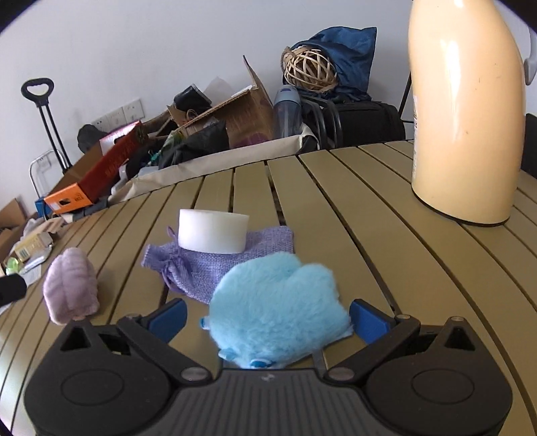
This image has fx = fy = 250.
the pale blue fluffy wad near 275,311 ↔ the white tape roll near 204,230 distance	9.4 cm.
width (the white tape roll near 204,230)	3.4 cm.
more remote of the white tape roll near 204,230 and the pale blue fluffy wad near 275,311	The white tape roll.
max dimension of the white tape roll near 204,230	5.9 cm.
